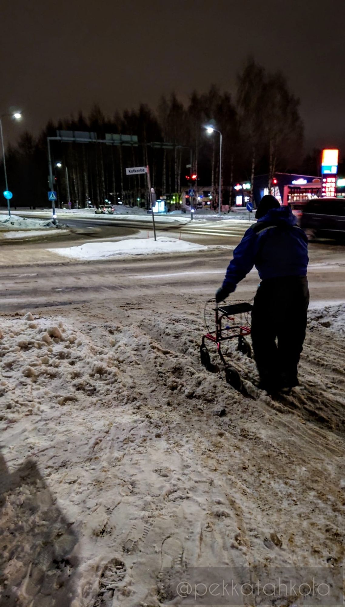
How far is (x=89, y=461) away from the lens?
2928 mm

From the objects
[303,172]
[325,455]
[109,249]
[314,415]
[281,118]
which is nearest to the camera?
[325,455]

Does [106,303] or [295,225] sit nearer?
[295,225]

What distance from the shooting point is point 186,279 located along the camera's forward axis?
1003 cm

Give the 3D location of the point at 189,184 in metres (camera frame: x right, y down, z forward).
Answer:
(2.86, -19.79, 61.66)

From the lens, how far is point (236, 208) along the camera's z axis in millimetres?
54938

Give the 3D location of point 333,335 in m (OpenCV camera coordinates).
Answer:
(2.37, 0.48, 5.45)

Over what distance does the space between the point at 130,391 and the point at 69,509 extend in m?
1.65

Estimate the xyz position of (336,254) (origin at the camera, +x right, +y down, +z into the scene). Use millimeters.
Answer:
(5995, -1795, 13555)

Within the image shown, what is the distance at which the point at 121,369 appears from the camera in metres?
4.51

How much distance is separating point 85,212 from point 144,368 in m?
58.3

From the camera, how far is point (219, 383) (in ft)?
13.6

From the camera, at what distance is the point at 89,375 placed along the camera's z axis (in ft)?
14.0

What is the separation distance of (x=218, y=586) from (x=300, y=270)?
2.65 m

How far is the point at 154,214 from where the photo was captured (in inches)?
1960

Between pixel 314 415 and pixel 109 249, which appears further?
pixel 109 249

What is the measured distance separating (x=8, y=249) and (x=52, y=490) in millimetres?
16735

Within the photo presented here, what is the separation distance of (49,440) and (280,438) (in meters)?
2.01

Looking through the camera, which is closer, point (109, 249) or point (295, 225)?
point (295, 225)

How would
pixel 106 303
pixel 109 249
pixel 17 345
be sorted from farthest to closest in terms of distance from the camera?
pixel 109 249, pixel 106 303, pixel 17 345

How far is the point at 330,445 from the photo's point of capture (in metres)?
3.17

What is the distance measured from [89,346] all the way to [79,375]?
2.38 ft

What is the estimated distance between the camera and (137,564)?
209 cm
